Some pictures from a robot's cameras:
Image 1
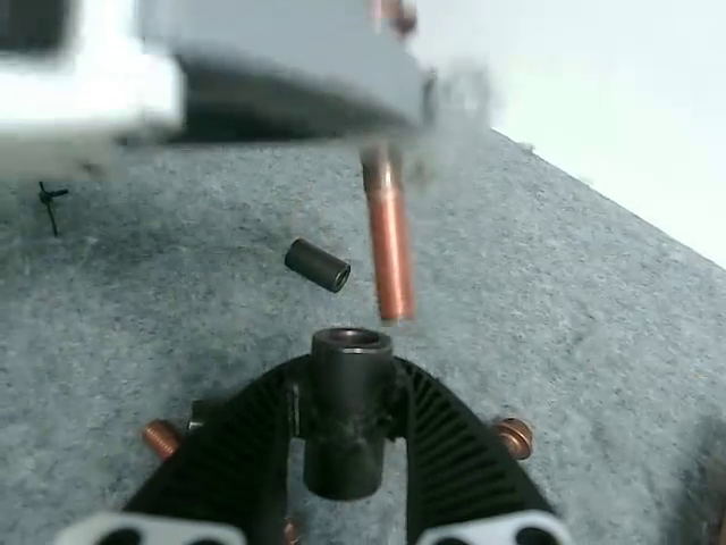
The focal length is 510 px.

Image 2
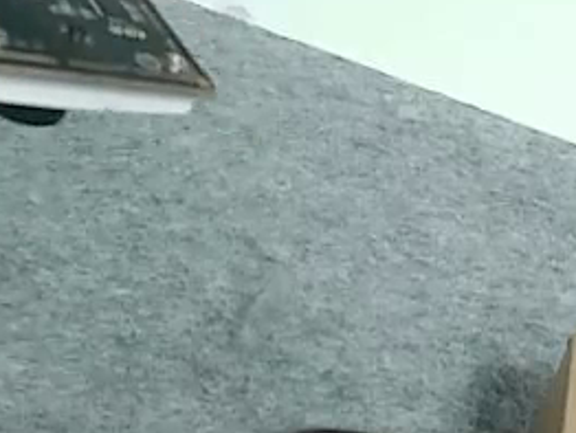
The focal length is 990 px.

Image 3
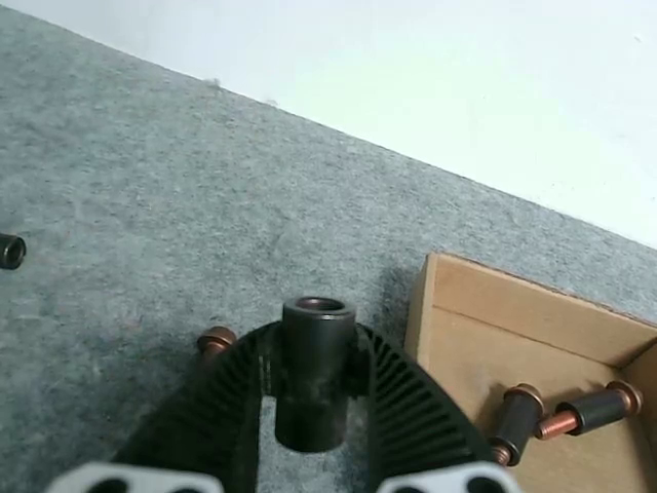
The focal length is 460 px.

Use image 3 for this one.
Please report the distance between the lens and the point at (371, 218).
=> 36.0 centimeters
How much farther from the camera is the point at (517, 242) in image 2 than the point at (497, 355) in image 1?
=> 9.4 centimeters
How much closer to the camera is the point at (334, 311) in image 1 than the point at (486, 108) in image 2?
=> 18.6 centimeters
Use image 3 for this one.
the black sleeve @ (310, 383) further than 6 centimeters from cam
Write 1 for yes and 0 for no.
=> 1
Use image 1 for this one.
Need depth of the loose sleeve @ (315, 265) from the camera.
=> 27.9 centimeters
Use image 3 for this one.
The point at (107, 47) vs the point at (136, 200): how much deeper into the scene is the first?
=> 16.4 centimeters
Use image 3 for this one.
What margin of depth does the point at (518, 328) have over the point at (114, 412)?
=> 9.4 centimeters
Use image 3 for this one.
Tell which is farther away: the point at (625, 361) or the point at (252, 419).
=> The point at (625, 361)
